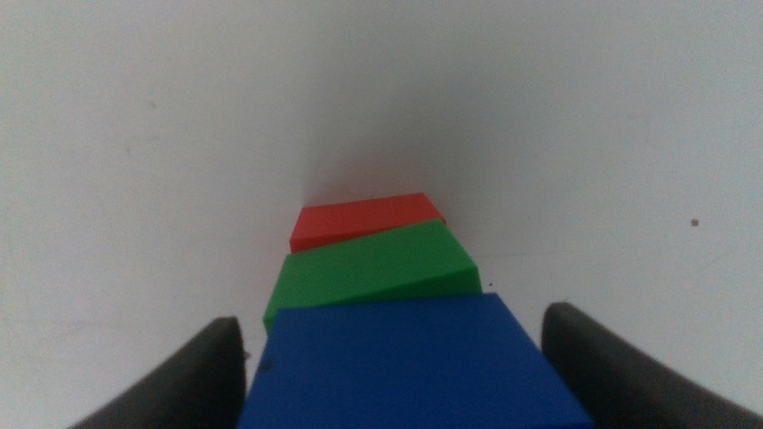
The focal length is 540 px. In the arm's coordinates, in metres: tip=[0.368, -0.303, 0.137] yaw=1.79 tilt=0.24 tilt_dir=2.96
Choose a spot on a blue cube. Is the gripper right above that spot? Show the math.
Blue cube: at (405, 365)
Going straight down, the gripper lands at: (404, 346)
Offset right in the picture ≈ -0.003 m
Offset up in the picture ≈ 0.006 m (as if seen from straight overhead; perspective puts the point's pixel below the landing spot)
Picture right, in the arm's axes = (cos(yaw), sin(yaw)) = (cos(1.79), sin(1.79)) = (-0.217, 0.976)
Picture up, in the arm's axes = (-sin(yaw), cos(yaw)) = (-0.976, -0.217)
Move = offset right * picture right + offset up * picture up = -0.003 * (-0.217, 0.976) + 0.006 * (-0.976, -0.217) = (-0.005, -0.004) m
Goal = tip + move = (0.368, -0.303) + (-0.005, -0.004) = (0.363, -0.307) m
Distance to move = sqrt((-0.005)^2 + (-0.004)^2) = 0.006 m
Lined up (within 0.02 m)? 0.006 < 0.02, so yes
